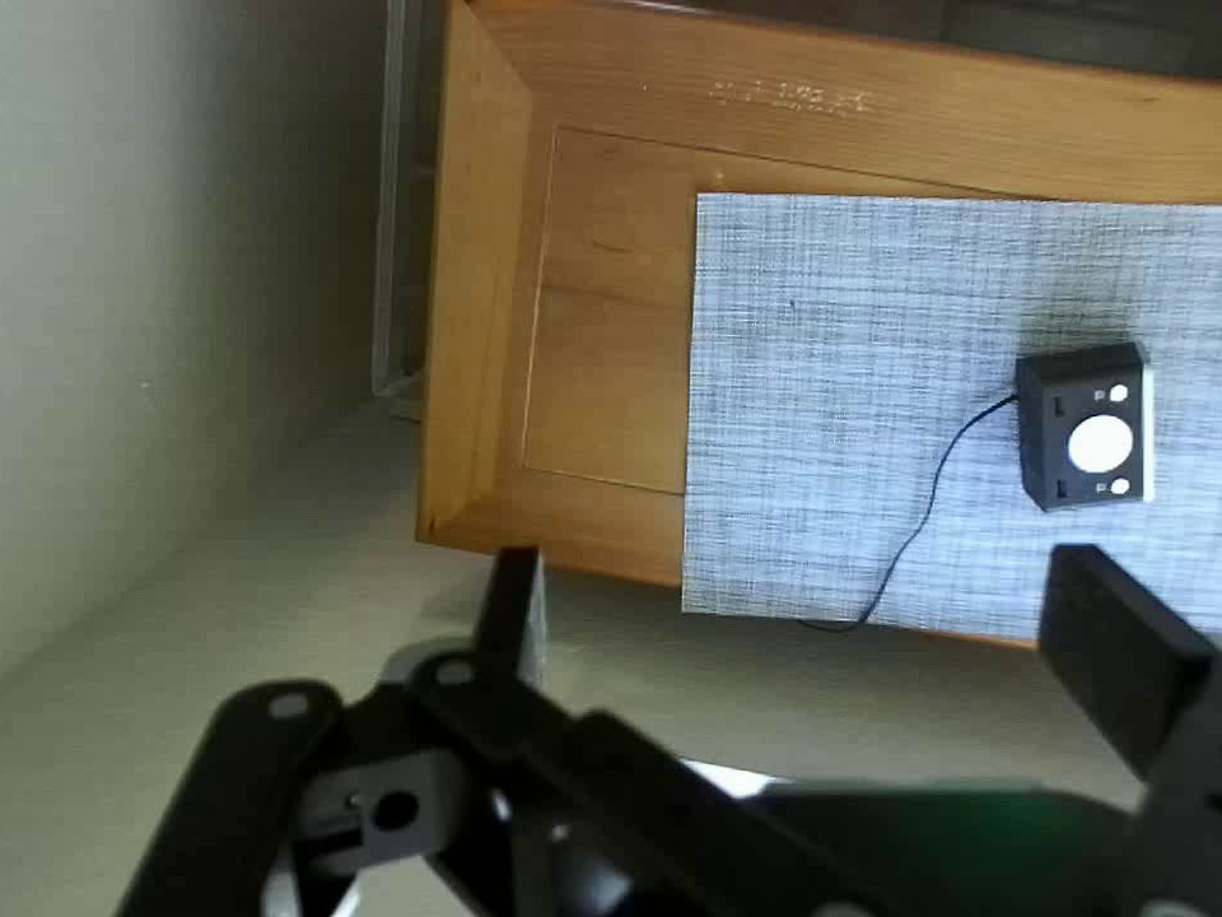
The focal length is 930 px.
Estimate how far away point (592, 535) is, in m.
0.76
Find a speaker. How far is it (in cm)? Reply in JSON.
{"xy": [1086, 390], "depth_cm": 60.7}
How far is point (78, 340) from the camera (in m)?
0.71
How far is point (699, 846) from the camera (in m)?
0.08
